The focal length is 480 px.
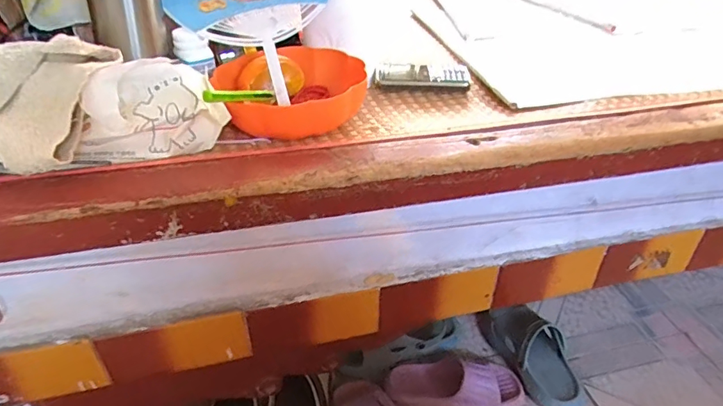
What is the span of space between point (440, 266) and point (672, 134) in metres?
0.283

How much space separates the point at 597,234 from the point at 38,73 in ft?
2.117

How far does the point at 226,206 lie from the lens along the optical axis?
43.1 cm

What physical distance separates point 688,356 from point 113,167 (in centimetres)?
111.6

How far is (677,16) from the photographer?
0.823 m

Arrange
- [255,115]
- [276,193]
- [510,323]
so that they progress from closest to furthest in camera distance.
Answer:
[276,193] < [255,115] < [510,323]

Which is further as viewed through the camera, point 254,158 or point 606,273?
point 606,273

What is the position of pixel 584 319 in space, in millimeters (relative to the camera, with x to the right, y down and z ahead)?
(491, 255, 1064)

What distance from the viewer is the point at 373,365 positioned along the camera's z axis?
95.0cm

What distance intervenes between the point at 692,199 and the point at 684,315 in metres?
0.617

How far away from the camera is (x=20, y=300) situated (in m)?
0.460

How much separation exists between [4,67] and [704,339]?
1.282 metres

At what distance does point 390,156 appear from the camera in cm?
47.0

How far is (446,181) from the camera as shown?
47.2 cm

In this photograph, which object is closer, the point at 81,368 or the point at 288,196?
the point at 288,196

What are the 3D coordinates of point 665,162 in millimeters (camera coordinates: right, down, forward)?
(338, -45, 539)

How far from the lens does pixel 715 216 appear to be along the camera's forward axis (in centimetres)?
62.9

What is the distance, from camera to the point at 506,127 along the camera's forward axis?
525 millimetres

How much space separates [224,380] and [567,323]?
0.777 meters

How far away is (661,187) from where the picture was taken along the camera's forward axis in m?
0.577

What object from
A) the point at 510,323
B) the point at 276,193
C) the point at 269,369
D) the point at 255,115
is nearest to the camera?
the point at 276,193

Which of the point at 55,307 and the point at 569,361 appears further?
the point at 569,361

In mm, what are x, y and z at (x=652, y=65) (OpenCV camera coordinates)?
(611, -289, 1021)
